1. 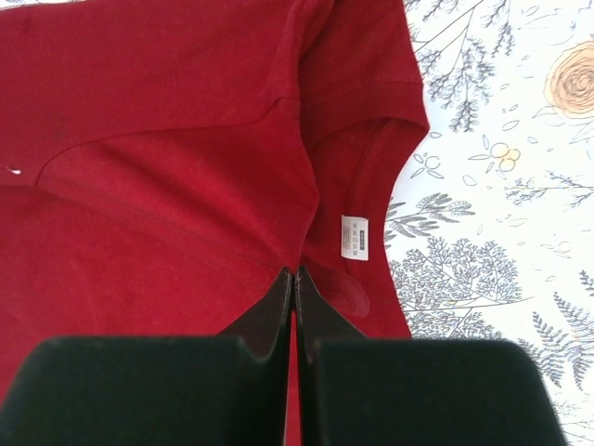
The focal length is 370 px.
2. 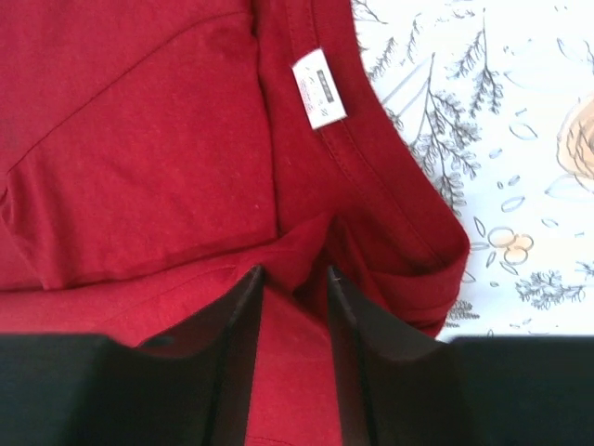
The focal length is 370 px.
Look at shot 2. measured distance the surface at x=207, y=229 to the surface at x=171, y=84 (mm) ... 72
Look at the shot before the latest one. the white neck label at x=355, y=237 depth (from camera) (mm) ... 225
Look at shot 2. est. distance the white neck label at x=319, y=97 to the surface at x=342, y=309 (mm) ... 83
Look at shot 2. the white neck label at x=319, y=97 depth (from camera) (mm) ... 140
